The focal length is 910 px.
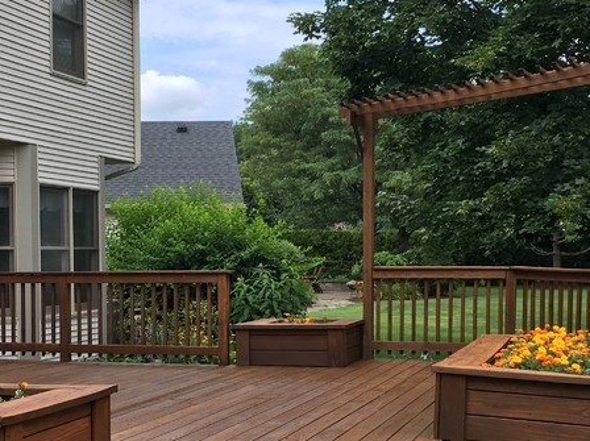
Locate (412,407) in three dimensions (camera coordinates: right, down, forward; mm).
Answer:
(672, 1075, 5224)

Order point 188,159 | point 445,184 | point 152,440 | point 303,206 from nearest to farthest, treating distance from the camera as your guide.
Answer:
point 152,440, point 445,184, point 188,159, point 303,206

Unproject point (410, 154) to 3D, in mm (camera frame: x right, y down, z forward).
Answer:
(1206, -681, 9992)

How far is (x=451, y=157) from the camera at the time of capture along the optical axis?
9046 mm

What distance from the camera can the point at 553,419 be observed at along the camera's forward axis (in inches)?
159

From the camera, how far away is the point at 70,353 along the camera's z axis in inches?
298

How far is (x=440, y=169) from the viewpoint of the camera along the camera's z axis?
30.2ft

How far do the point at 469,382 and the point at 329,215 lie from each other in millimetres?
26544

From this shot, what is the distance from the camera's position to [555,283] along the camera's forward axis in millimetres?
8102

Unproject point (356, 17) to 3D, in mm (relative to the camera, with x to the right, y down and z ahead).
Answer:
(572, -1952, 9215)

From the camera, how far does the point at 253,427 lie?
4.53 m

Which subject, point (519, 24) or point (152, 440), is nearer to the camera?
point (152, 440)

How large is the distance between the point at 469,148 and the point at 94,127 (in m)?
4.76

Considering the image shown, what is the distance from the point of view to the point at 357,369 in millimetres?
7227

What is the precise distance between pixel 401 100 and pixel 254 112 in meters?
27.1

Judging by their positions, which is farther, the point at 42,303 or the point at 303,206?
the point at 303,206

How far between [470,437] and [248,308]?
6.59m

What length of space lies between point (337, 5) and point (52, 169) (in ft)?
11.9

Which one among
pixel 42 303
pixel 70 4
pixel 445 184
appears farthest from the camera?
pixel 70 4

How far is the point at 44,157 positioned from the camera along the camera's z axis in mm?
10151

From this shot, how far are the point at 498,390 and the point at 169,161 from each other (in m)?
21.3

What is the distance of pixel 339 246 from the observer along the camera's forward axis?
2405 centimetres

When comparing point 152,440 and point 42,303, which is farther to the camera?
point 42,303
